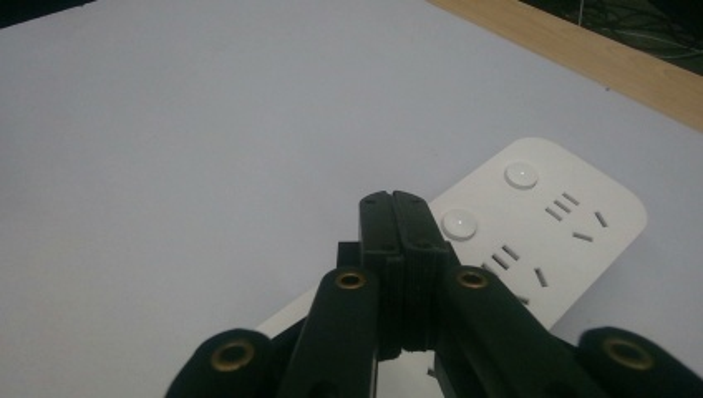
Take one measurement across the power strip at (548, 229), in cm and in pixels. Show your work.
Actual size ≈ 6.7 cm
Endpoints: (481, 166), (599, 276)
Size in the image = √((599 - 481)² + (276 - 166)²) = 161 px
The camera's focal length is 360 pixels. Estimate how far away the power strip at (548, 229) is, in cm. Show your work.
Distance from the camera = focal length × actual size / size in the image = 360 × 6.7 / 161 = 15.0 cm
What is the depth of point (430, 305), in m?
0.08
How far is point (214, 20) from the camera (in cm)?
33.2
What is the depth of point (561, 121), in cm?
23.7
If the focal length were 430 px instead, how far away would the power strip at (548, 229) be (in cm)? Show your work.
Distance from the camera = focal length × actual size / size in the image = 430 × 6.7 / 161 = 17.9 cm
